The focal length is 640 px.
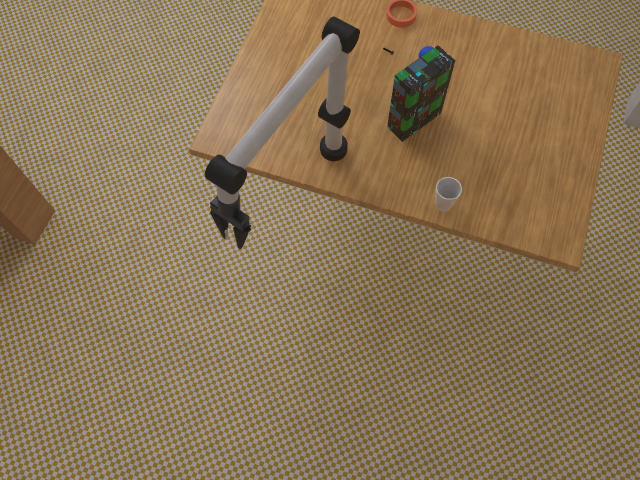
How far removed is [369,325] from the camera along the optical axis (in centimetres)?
251.9

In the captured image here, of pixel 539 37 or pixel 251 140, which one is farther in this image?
pixel 539 37

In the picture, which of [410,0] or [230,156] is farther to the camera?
[410,0]

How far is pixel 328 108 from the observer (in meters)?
1.567

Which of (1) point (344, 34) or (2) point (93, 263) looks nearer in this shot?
(1) point (344, 34)

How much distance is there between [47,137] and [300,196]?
118.2cm

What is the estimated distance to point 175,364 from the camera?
2.463 m

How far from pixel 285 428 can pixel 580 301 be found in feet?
4.123

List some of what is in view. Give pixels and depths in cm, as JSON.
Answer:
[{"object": "box", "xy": [419, 92], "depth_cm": 160.0}]

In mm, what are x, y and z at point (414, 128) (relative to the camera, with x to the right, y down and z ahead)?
(258, -304, 1756)

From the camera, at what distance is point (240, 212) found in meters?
1.370

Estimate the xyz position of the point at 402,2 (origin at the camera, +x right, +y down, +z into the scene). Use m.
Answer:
(0.251, -0.722, 1.958)

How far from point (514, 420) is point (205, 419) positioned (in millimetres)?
1138

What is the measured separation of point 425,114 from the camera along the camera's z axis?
5.690ft

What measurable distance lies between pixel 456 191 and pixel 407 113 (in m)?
0.236

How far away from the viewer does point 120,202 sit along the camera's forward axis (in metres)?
2.754

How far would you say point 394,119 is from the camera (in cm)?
172.8

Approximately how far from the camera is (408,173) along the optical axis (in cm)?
173.0
